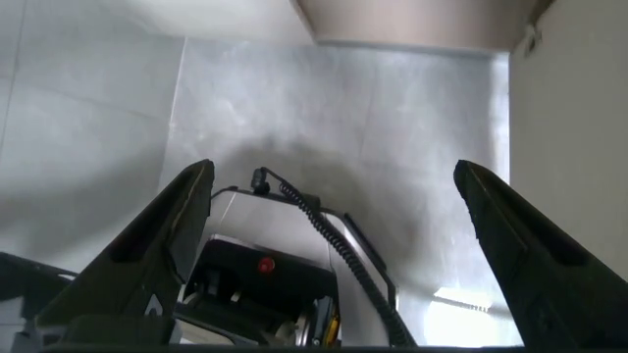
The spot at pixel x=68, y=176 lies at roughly 67.4 centimeters from the camera.
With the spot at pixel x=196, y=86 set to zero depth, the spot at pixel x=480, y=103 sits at -18.7 centimeters.
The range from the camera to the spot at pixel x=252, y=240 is 58.5 centimeters.
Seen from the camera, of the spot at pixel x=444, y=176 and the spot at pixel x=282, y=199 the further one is the spot at pixel x=444, y=176.
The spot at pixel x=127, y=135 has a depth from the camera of 78.9 centimeters.
